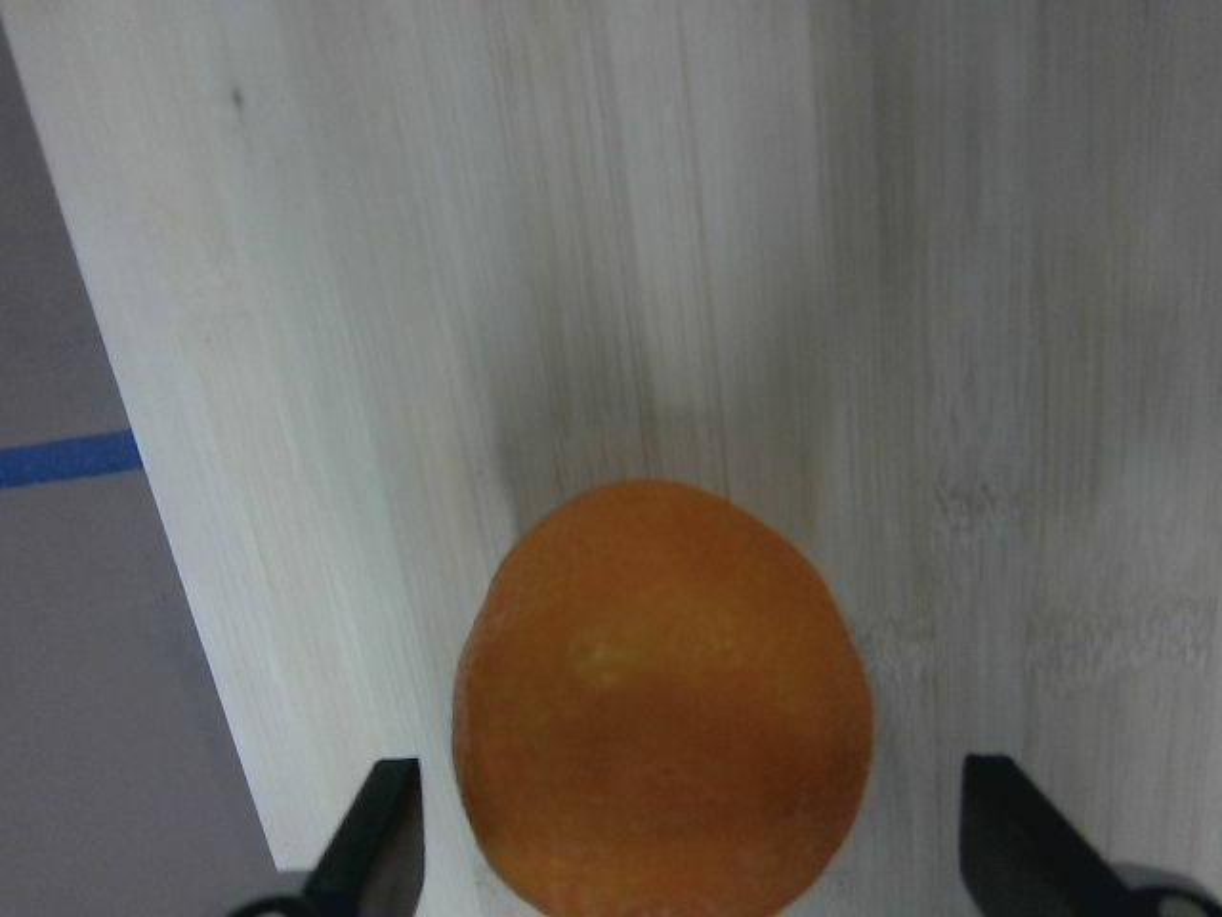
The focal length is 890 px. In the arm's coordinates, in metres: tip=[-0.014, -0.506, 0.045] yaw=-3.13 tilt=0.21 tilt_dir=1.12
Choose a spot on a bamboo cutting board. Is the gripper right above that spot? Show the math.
Bamboo cutting board: pixel (443, 266)
Going straight down, the gripper lands at: (684, 779)
Error right in the image ~ -0.049 m
Error up in the image ~ 0.089 m
Image right, in the arm's axes = (cos(yaw), sin(yaw)) = (cos(-3.13), sin(-3.13)) = (-1.000, -0.012)
Image up, in the arm's axes = (-sin(yaw), cos(yaw)) = (0.012, -1.000)
Move = error right * image right + error up * image up = -0.049 * (-1.000, -0.012) + 0.089 * (0.012, -1.000) = (0.050, -0.088) m
Target = tip + move = (-0.014, -0.506) + (0.050, -0.088) = (0.036, -0.594) m
Distance to move = sqrt(0.050**2 + (-0.088)**2) = 0.101 m
Lined up (within 0.02 m)? 0.101 >= 0.02, so no
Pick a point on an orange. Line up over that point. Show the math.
Orange: pixel (663, 696)
Going straight down, the gripper lands at: (684, 779)
Error right in the image ~ -0.003 m
Error up in the image ~ 0.033 m
Image right, in the arm's axes = (cos(yaw), sin(yaw)) = (cos(-3.13), sin(-3.13)) = (-1.000, -0.012)
Image up, in the arm's axes = (-sin(yaw), cos(yaw)) = (0.012, -1.000)
Move = error right * image right + error up * image up = -0.003 * (-1.000, -0.012) + 0.033 * (0.012, -1.000) = (0.003, -0.033) m
Target = tip + move = (-0.014, -0.506) + (0.003, -0.033) = (-0.011, -0.539) m
Distance to move = sqrt(0.003**2 + (-0.033)**2) = 0.033 m
Lined up before the move (within 0.02 m)? 0.033 >= 0.02, so no
